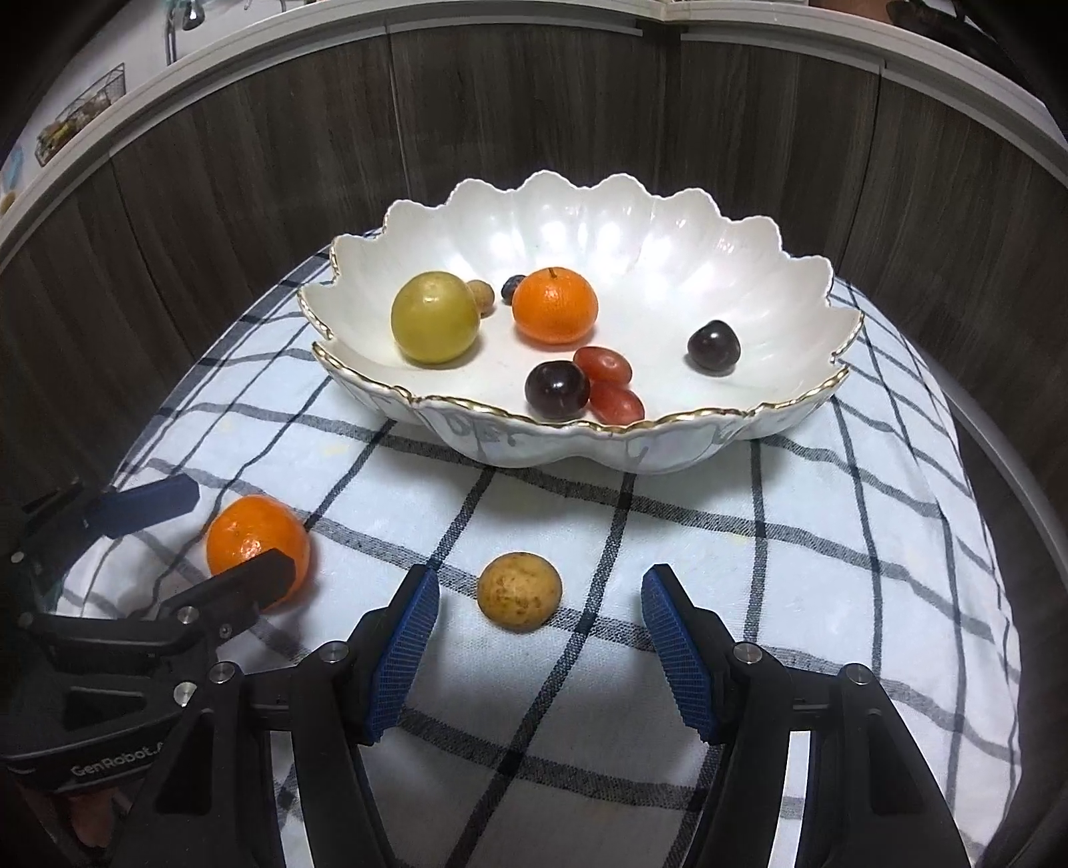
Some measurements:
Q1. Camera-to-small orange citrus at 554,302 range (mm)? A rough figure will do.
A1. 198

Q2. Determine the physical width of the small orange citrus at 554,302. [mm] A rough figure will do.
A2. 45

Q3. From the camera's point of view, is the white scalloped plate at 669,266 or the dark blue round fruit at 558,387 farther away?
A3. white scalloped plate

